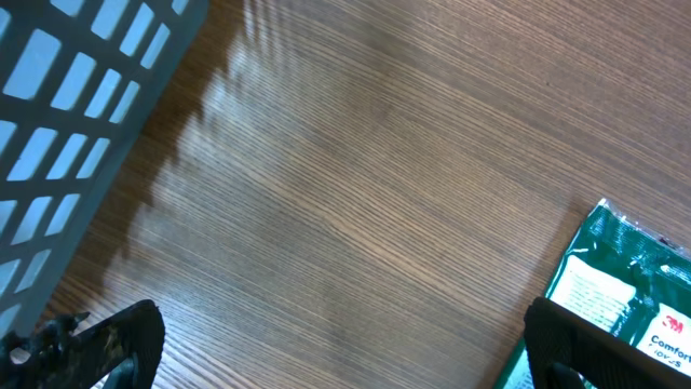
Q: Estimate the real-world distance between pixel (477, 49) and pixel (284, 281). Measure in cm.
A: 22.2 cm.
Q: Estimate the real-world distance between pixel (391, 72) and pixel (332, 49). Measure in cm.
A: 4.7 cm.
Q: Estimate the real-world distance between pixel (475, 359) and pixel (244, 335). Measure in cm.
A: 17.1 cm.
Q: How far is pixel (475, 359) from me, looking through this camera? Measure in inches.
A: 10.1 in.
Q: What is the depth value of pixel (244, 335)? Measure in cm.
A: 25.6 cm.
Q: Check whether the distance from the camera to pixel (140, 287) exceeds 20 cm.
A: Yes.
